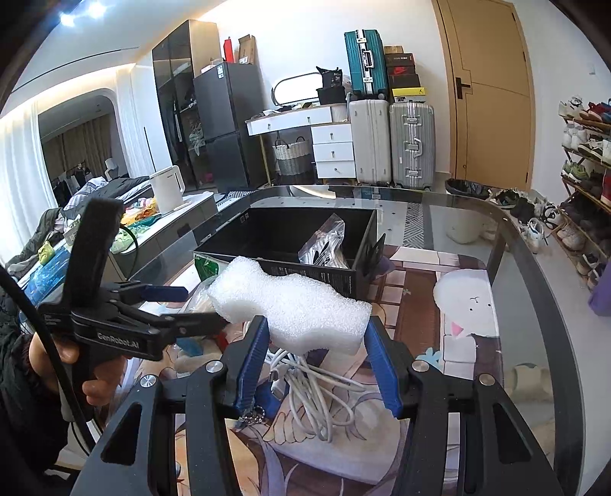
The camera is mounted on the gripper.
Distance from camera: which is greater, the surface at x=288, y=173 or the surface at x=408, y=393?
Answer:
the surface at x=288, y=173
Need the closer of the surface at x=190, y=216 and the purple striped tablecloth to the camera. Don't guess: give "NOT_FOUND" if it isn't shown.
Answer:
NOT_FOUND
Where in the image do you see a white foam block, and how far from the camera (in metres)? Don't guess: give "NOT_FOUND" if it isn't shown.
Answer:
x=294, y=305, 0.12 m
